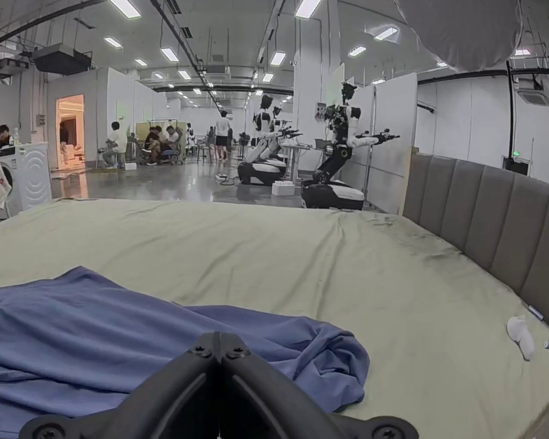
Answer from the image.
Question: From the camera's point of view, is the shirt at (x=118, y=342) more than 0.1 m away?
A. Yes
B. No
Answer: A. Yes

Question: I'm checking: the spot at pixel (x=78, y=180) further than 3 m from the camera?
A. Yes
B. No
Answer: A. Yes

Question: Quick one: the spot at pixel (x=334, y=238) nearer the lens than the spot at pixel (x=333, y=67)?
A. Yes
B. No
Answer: A. Yes

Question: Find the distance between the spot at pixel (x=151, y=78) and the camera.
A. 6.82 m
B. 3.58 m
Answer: A. 6.82 m

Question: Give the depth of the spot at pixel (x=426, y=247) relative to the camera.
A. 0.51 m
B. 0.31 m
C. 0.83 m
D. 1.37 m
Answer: C. 0.83 m

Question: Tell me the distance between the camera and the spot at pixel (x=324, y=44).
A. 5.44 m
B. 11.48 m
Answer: A. 5.44 m

